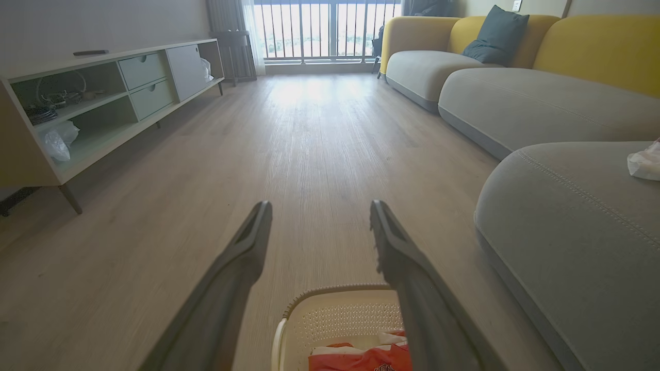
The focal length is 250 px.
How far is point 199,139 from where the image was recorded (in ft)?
4.965

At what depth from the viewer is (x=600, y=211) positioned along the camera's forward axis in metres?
0.381

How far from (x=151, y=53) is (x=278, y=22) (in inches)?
92.70

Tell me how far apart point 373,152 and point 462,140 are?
0.572m

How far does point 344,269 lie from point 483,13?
2.823 meters

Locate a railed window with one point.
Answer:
[330, 26]

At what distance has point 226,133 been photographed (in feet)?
5.232

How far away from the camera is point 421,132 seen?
1562mm

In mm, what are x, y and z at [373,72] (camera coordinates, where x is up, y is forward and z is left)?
(1394, 3330, -601)

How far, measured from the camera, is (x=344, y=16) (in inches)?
127.15

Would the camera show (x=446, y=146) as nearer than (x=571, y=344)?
No

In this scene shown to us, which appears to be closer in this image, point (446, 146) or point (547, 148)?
point (547, 148)

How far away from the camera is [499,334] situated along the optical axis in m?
0.544

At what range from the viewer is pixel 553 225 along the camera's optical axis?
45.0 centimetres

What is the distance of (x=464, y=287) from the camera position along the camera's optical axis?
0.646 metres

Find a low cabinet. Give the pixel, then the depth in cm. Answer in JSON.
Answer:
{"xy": [102, 102], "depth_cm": 99.7}

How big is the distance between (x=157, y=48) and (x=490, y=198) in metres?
1.671

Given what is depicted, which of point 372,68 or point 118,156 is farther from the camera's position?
point 372,68

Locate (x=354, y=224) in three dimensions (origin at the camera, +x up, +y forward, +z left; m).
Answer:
(-0.156, 0.845, -0.088)
